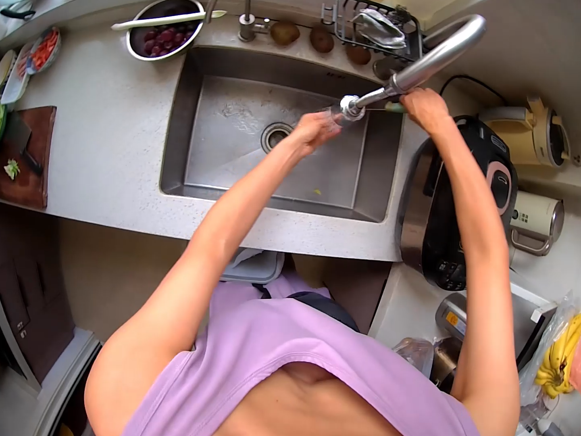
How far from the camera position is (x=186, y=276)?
0.816ft

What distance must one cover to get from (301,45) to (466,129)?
41.0 cm

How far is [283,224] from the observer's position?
55.4cm

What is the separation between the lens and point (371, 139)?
771mm

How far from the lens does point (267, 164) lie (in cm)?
40.1

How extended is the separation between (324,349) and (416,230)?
32.4 centimetres

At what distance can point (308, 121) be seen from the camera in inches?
18.04

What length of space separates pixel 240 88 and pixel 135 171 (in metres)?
0.40

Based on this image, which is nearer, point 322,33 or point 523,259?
point 322,33

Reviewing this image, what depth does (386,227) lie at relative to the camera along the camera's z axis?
59.9 centimetres

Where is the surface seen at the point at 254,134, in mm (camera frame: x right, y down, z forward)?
(-109, -251, 717)

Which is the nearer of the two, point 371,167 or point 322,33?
point 322,33

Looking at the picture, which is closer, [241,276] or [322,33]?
[322,33]

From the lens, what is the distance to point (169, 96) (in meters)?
0.45

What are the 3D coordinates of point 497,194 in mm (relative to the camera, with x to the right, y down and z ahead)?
(411, -48, 363)

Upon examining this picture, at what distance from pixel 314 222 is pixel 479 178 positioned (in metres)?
0.36

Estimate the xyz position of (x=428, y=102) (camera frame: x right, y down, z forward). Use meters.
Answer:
(0.245, -0.207, 0.358)

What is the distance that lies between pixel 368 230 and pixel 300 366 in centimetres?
37.8

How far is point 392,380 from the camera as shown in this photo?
0.21 meters

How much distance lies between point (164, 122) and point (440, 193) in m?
0.58

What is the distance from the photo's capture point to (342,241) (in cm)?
58.8
